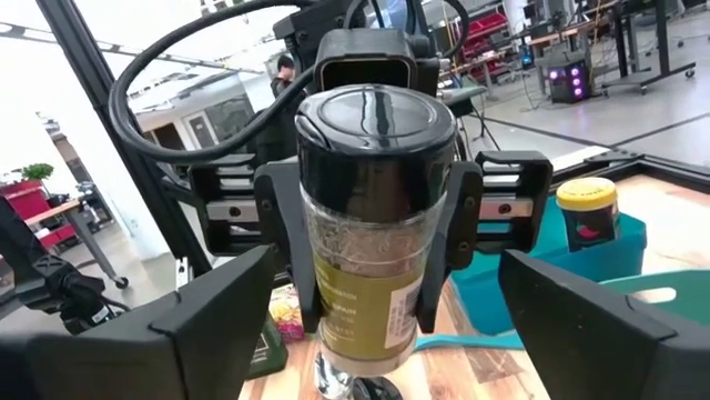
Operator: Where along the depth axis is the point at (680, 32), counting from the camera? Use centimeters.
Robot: 444.9 cm
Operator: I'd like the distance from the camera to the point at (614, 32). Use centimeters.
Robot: 407.3 cm
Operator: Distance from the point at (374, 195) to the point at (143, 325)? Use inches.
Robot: 2.1 in
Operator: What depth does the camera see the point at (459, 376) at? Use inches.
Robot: 12.9 in
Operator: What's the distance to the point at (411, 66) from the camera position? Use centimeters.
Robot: 17.0 cm
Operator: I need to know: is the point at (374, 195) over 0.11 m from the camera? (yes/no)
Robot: no
